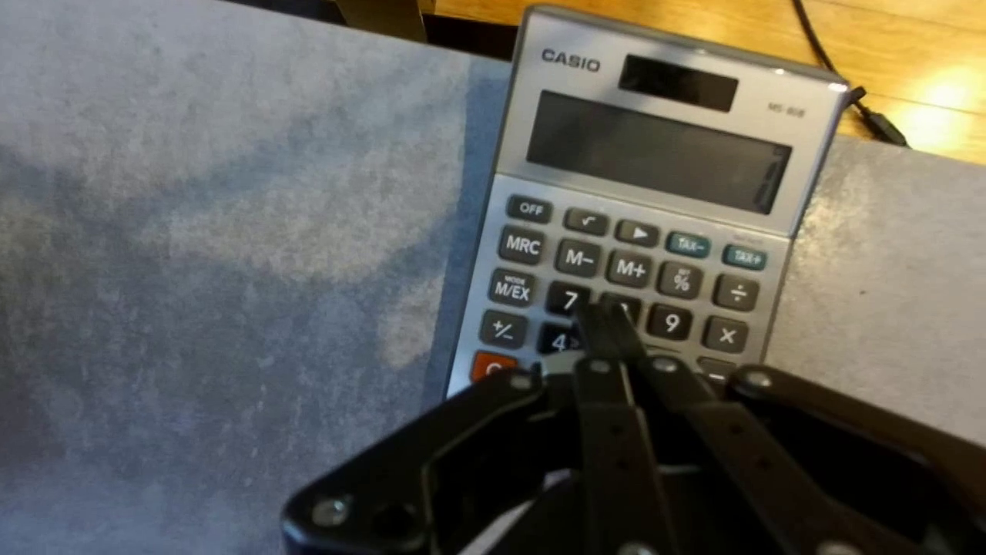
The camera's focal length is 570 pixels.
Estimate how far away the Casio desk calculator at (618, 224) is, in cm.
18.8
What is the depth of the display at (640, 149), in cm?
18.5
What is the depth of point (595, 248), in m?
0.185
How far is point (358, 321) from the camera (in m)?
0.200
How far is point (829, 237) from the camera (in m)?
0.204
